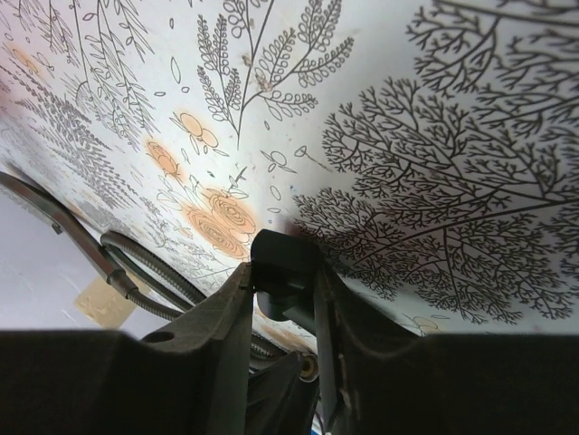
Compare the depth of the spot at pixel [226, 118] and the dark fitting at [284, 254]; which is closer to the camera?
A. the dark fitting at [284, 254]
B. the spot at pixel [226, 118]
B. the spot at pixel [226, 118]
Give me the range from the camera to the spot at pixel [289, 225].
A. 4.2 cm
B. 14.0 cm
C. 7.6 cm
B. 14.0 cm
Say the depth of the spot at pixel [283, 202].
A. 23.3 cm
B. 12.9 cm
B. 12.9 cm
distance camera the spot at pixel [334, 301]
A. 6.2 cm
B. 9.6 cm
B. 9.6 cm
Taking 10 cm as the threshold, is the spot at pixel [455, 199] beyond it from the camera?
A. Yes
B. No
B. No
